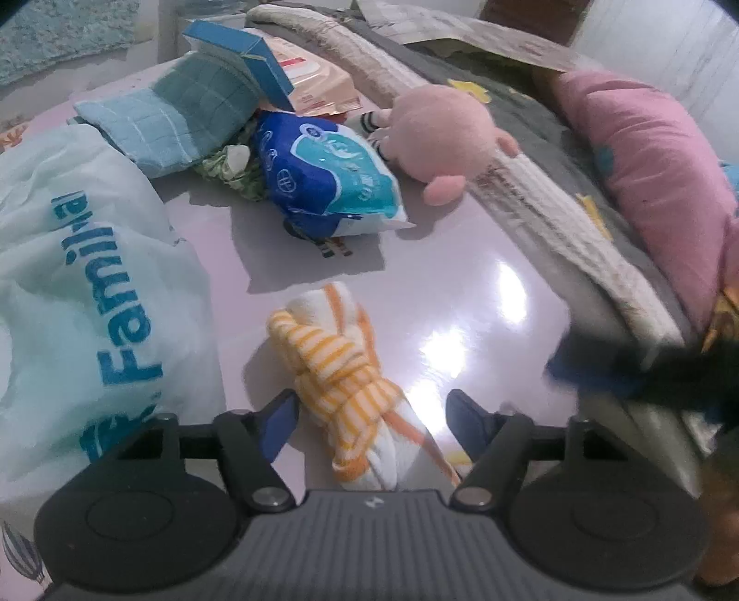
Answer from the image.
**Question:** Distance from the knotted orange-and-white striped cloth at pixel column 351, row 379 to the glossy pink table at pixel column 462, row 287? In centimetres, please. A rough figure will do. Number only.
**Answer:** 13

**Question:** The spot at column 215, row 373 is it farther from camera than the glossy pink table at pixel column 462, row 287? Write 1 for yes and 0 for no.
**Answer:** 0

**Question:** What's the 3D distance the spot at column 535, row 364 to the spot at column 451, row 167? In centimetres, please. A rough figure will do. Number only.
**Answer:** 15

